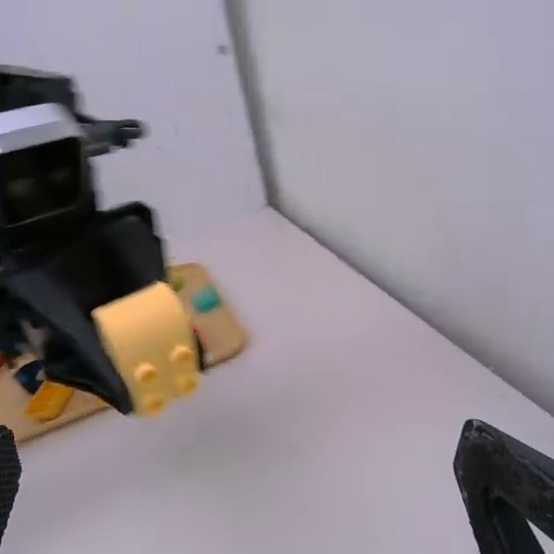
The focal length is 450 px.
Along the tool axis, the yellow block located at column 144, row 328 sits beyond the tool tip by 8.0 cm.
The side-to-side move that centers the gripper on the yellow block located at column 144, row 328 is 3.5 cm left.
